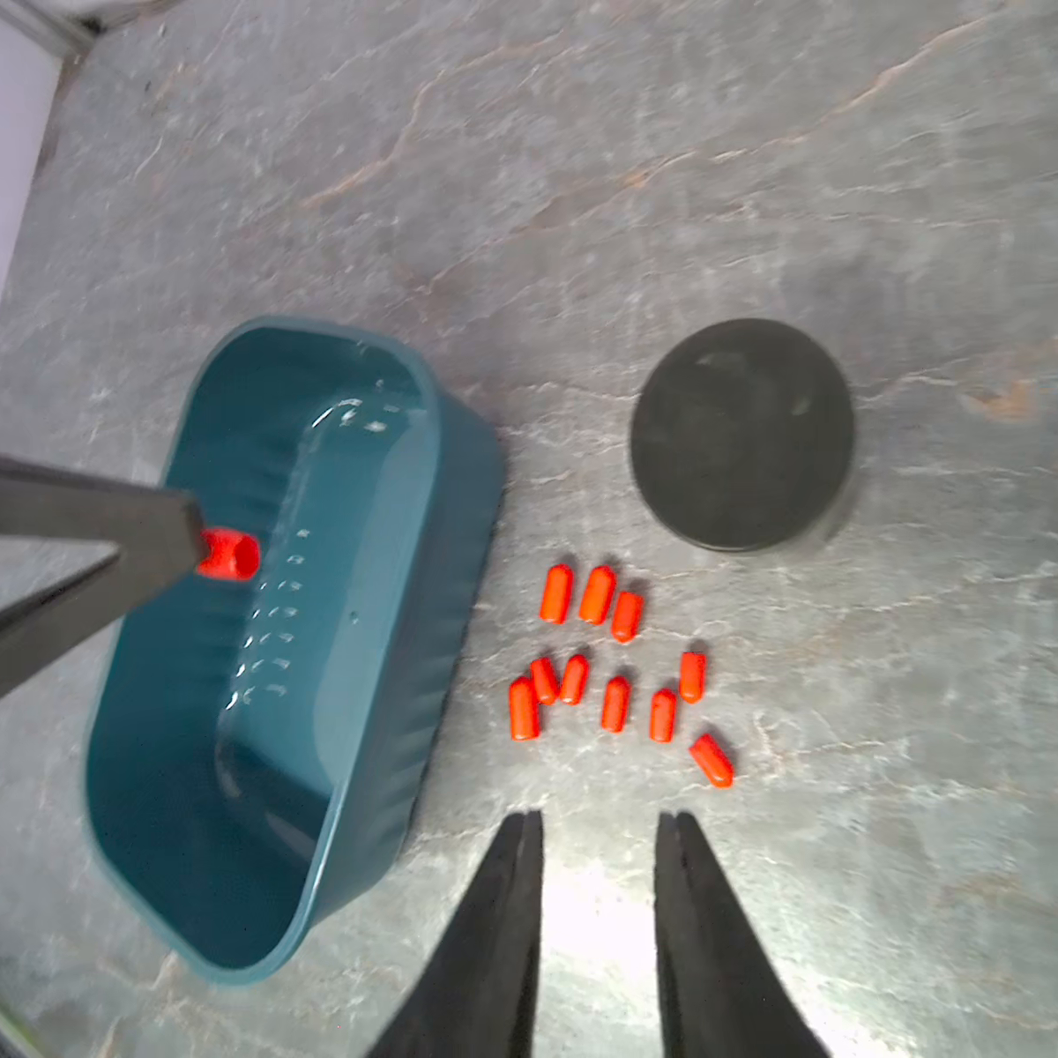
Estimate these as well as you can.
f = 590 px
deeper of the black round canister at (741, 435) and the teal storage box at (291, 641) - The teal storage box.
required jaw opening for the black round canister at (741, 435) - 6.7 cm.
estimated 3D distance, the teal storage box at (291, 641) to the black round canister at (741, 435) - 26.8 cm.
